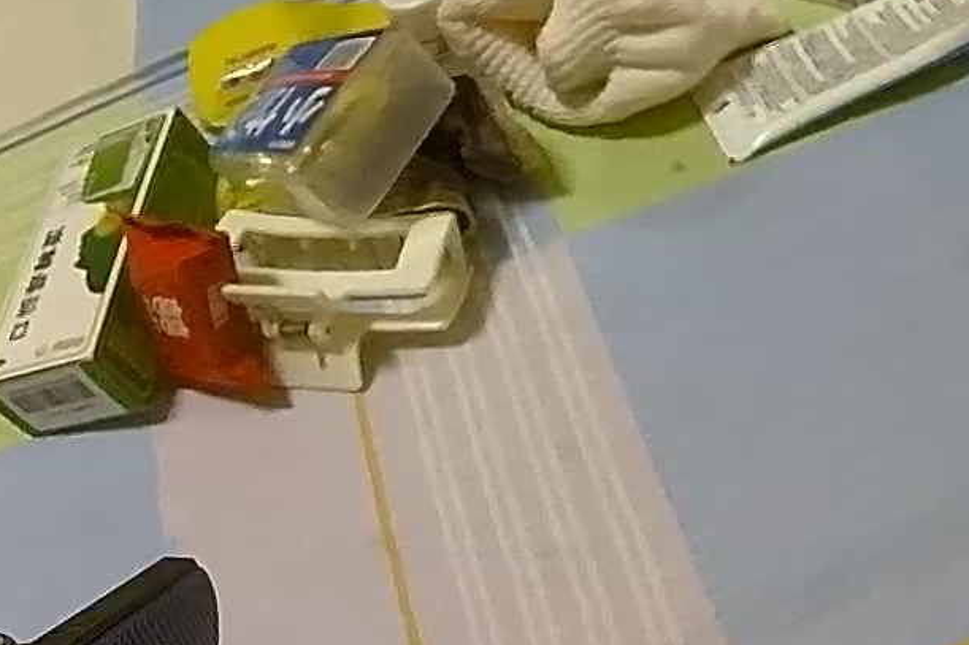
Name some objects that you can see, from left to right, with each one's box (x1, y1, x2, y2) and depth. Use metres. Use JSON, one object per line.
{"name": "red snack packet", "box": [124, 216, 282, 401], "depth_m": 0.333}
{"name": "clear plastic container", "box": [213, 29, 455, 228], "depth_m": 0.334}
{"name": "white plastic clip", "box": [219, 209, 471, 391], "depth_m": 0.349}

